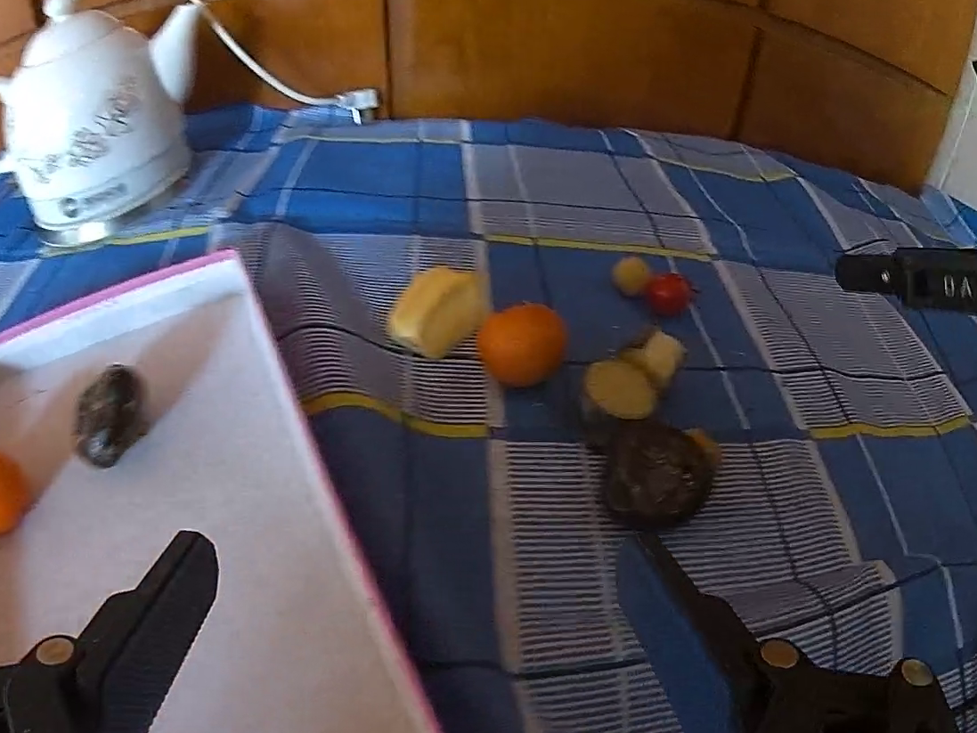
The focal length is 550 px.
In image terms, the vertical direction the white ceramic electric kettle must move to reach the dark brown wrinkled fruit located at (109,419) is down.
Camera depth of the white ceramic electric kettle relative to the dark brown wrinkled fruit located at (109,419): farther.
In this shot, the vertical image direction of the white ceramic electric kettle with respect to the small orange located at (520,343) is up.
For the white ceramic electric kettle to get to the small orange located at (520,343), it must be dragged across the image to the right.
Which way the small orange located at (520,343) moves to reach the dark brown wrinkled fruit located at (109,419), left or right in the image: left.
